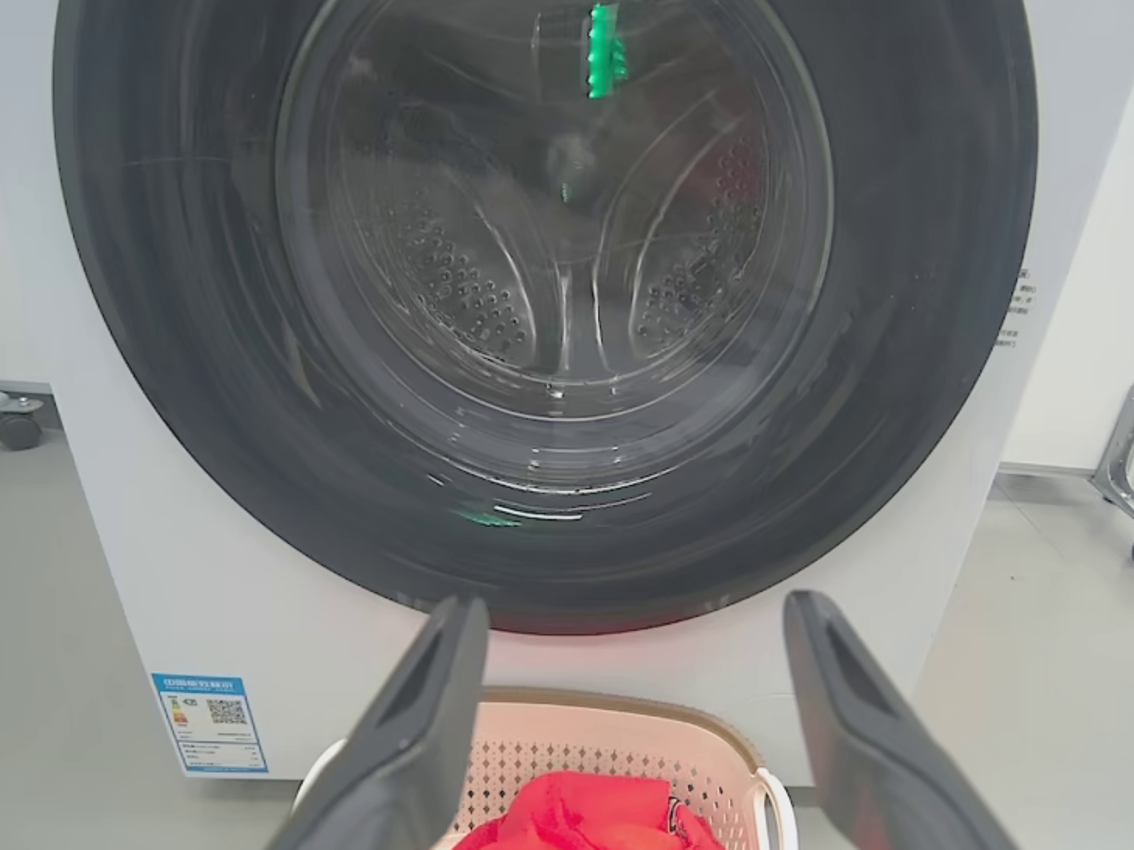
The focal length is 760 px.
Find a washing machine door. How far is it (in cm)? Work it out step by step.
Location: (544, 233)
Endpoints: (92, 286), (1008, 286)
Size in the image = 1008 − 92 = 916 px
Actual size ≈ 40.7 cm
Distance from the camera = focal length × actual size ÷ size in the image = 760 × 40.7 ÷ 916 = 33.8 cm
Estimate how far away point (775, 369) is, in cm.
37.2
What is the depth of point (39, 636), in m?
0.69
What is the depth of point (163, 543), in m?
0.43
